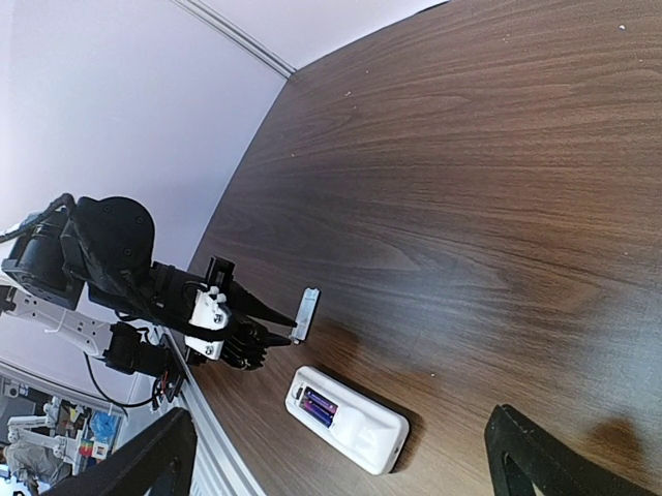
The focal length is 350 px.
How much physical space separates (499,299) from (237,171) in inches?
27.45

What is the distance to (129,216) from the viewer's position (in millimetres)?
223

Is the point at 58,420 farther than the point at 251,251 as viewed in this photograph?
Yes

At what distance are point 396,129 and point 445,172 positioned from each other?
11.3cm

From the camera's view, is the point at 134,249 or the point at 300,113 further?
the point at 300,113

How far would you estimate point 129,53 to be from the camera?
0.658 m

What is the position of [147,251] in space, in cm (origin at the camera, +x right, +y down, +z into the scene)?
(-13.2, 0.4, 22.3)

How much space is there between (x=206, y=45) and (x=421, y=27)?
23.21 inches

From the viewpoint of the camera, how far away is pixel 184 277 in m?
0.295

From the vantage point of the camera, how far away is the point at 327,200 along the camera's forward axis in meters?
0.439

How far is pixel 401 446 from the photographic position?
22.0cm

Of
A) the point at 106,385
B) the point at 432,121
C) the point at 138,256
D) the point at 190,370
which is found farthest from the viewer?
the point at 106,385

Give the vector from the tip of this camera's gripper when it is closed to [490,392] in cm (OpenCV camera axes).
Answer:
(9.8, 4.0, 10.6)

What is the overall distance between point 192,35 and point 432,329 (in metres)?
0.897

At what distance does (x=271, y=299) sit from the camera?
1.434 feet

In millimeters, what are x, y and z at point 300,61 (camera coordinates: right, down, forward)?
(-93, -484, 833)

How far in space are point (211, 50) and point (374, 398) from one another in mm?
893

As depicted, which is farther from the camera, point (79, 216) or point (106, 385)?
point (106, 385)

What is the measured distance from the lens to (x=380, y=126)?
425 millimetres

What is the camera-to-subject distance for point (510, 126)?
0.273 metres

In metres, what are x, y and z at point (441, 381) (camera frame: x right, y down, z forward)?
(0.074, 0.096, 0.228)

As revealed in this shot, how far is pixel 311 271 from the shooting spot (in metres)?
0.399

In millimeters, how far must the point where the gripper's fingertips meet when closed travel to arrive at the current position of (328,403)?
192

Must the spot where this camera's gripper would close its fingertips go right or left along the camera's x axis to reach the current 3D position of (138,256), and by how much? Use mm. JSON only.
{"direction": "left", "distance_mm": 138}

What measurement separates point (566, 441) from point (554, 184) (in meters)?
0.176

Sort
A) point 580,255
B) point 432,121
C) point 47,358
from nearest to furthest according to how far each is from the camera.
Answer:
point 580,255, point 432,121, point 47,358

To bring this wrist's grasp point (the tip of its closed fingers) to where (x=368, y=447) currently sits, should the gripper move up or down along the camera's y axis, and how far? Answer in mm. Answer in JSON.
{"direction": "down", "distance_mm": 91}
